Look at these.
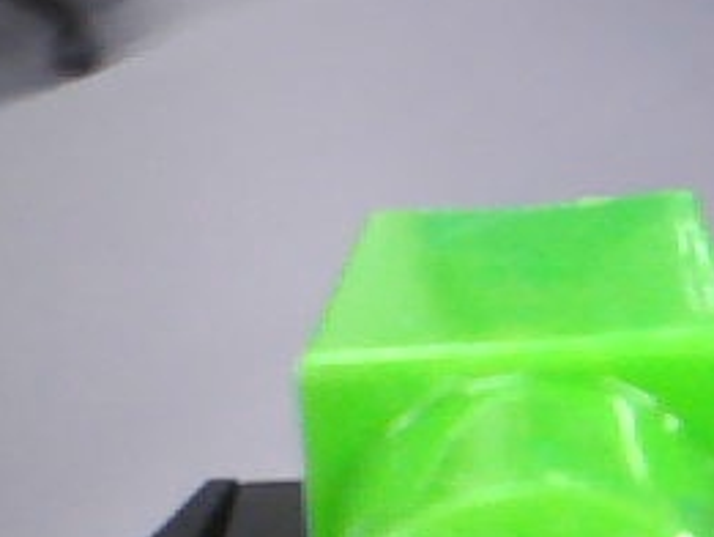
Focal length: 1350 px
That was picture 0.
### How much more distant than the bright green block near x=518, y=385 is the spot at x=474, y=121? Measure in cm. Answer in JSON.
{"value_cm": 160.8}

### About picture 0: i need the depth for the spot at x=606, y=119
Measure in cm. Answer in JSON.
{"value_cm": 168.9}

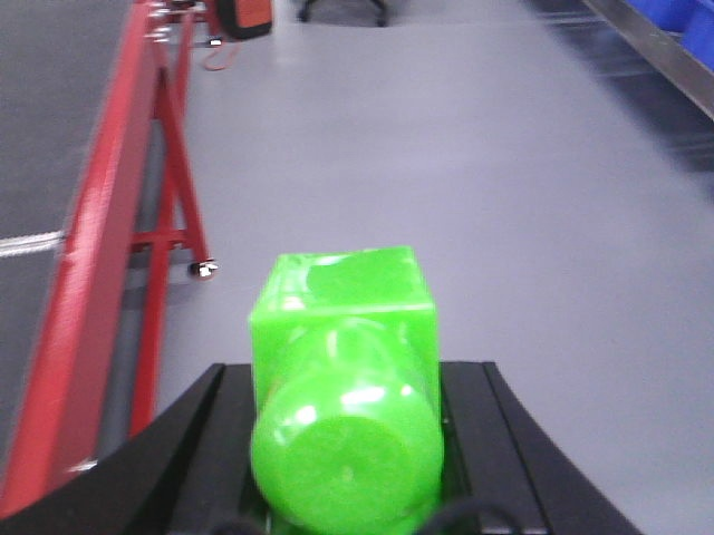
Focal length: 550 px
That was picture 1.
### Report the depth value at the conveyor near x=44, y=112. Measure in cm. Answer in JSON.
{"value_cm": 76.3}

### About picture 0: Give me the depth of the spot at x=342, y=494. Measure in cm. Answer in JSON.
{"value_cm": 10.1}

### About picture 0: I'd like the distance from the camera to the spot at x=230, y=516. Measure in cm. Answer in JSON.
{"value_cm": 11.9}

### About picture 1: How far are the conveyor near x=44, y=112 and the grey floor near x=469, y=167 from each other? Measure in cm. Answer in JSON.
{"value_cm": 144.7}

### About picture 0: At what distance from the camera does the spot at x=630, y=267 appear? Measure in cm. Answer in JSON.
{"value_cm": 11.3}

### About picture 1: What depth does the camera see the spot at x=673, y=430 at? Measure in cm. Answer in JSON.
{"value_cm": 125.4}

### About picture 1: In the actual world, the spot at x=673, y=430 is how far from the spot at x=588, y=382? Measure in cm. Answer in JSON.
{"value_cm": 19.7}

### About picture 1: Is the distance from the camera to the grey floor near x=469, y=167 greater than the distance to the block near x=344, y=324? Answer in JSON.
{"value": true}

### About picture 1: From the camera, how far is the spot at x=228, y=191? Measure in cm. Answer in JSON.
{"value_cm": 186.7}

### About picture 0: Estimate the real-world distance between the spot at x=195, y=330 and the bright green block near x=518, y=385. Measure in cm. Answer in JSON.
{"value_cm": 143.4}

